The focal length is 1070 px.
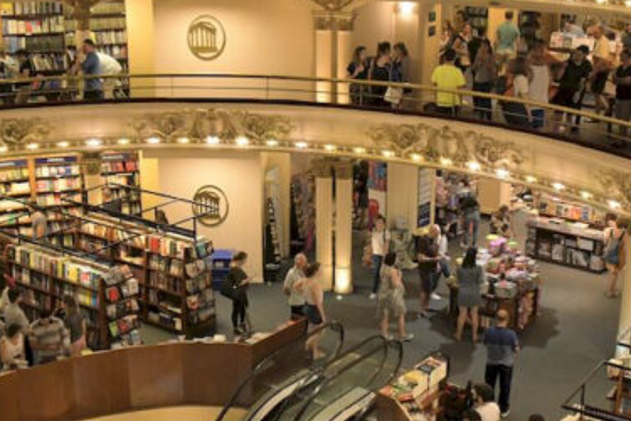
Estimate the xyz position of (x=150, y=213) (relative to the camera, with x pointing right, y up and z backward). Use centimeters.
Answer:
(-330, -5, -2135)

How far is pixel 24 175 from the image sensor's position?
70.0 feet

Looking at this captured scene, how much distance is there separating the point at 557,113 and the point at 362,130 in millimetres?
3364

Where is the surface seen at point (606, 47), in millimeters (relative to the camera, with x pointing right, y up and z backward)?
(5882, 3281, -21605)

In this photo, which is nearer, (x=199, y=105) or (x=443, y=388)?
(x=443, y=388)

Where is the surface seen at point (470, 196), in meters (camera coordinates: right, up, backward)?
(3.20, 0.30, -22.09)

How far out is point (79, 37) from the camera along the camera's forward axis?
19626 mm

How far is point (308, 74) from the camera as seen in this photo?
21.7m

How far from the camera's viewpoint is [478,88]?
18.5 m

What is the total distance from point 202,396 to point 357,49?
8865 millimetres

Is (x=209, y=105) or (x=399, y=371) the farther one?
(x=209, y=105)

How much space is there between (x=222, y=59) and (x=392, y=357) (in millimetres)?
8207

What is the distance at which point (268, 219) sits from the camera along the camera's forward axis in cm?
2121

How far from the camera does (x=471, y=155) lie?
17.6 m

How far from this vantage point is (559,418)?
15173mm

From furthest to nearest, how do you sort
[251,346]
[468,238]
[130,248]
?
[468,238], [130,248], [251,346]

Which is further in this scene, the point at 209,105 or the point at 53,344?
the point at 209,105

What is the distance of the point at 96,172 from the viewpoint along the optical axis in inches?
799

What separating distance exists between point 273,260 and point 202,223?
1582 millimetres

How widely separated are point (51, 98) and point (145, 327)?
187 inches

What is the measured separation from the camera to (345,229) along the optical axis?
20.3m

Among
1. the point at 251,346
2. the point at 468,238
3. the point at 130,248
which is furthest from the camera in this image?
the point at 468,238

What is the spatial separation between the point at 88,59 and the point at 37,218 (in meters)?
3.00
